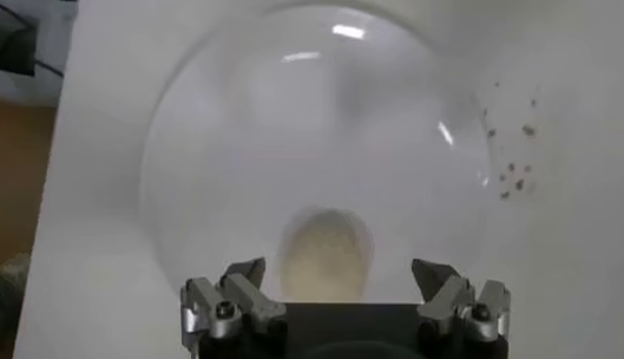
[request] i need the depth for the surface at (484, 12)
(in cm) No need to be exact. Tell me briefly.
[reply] The depth of the surface at (484, 12) is 37cm.
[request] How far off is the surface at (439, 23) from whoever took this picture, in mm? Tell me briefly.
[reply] From the lens, the surface at (439, 23) is about 369mm away.
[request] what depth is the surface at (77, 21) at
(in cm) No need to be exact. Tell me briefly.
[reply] The distance between the lens and the surface at (77, 21) is 33cm.
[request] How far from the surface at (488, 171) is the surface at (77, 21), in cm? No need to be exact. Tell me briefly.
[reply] Measured point to point, the surface at (77, 21) and the surface at (488, 171) are 40cm apart.
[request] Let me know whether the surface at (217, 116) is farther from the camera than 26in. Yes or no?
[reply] no
